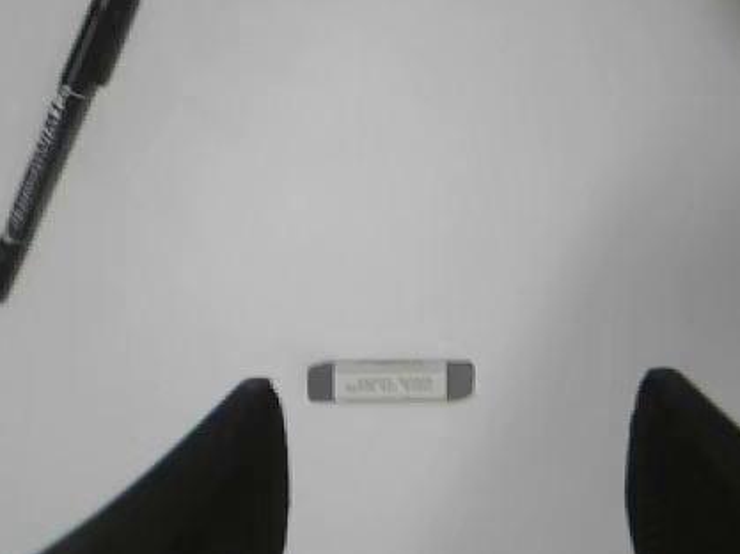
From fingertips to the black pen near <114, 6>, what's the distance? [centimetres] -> 27.7 centimetres.
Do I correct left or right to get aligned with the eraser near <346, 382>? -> Left.
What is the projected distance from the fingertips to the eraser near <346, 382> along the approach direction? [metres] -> 0.193 metres.
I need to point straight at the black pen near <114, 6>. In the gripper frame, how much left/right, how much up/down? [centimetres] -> Left: 12.7 centimetres, up: 2.4 centimetres.
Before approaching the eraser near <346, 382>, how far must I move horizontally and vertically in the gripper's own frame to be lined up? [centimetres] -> Left: 4.2 centimetres, down: 11.1 centimetres.
